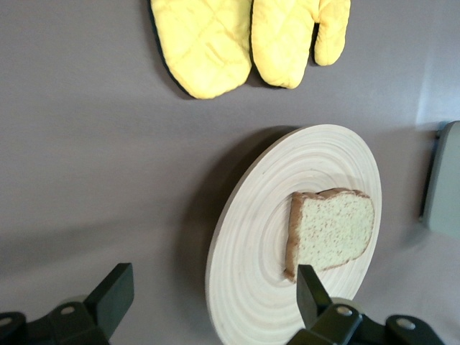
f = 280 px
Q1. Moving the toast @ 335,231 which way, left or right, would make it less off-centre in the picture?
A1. Left

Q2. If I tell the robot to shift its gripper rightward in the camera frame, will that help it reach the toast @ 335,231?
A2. Yes

